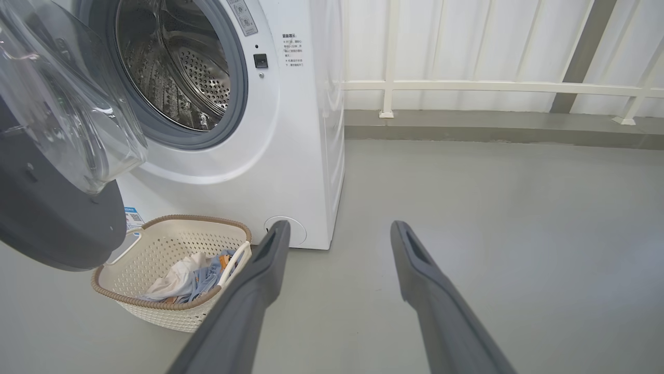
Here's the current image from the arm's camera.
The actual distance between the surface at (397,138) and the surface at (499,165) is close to 43.4cm.
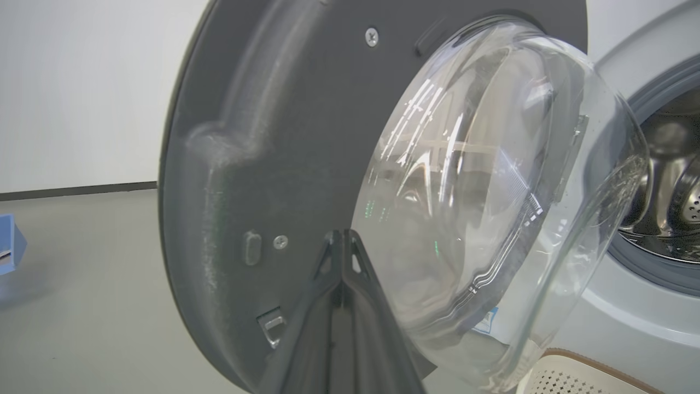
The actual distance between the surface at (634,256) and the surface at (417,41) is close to 49.1cm.
